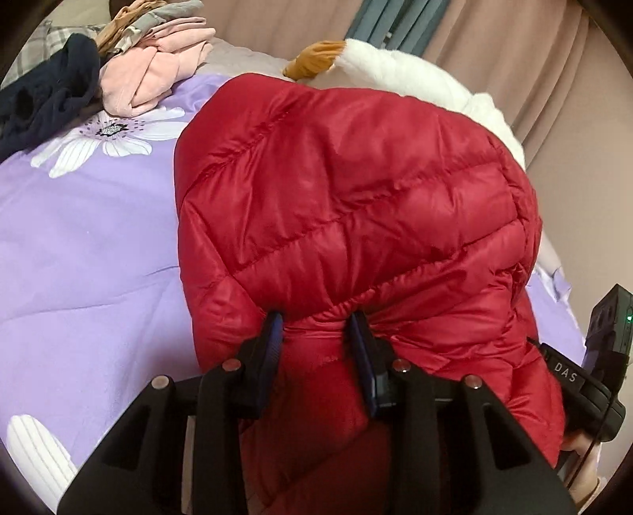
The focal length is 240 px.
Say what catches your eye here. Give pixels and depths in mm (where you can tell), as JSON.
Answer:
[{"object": "white plush toy", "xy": [415, 75], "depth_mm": 382}, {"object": "purple floral bedspread", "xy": [87, 246]}, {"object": "red quilted puffer jacket", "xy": [356, 190], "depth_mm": 103}]

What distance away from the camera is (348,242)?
4.15 inches

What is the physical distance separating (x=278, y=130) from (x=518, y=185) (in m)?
0.135

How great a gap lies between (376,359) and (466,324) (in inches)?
2.23

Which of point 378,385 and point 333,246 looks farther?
point 333,246

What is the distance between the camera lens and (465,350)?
100 mm

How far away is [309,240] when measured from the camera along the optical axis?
108 mm

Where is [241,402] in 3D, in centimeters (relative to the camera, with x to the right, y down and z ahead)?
(-2.4, 4.4, 6.5)

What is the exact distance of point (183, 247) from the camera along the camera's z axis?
117 mm

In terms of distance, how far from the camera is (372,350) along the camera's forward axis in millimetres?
82

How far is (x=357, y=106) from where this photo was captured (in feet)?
0.340

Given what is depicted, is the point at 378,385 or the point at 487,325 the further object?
the point at 487,325

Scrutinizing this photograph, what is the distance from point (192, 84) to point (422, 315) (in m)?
0.463

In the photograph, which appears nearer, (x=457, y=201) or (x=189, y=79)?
(x=457, y=201)

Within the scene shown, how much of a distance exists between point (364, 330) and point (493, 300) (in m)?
0.070

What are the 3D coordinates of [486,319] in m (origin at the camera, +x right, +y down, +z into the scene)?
(0.082, 0.029, 0.099)

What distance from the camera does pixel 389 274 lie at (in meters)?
0.105

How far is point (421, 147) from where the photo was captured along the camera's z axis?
3.90 inches
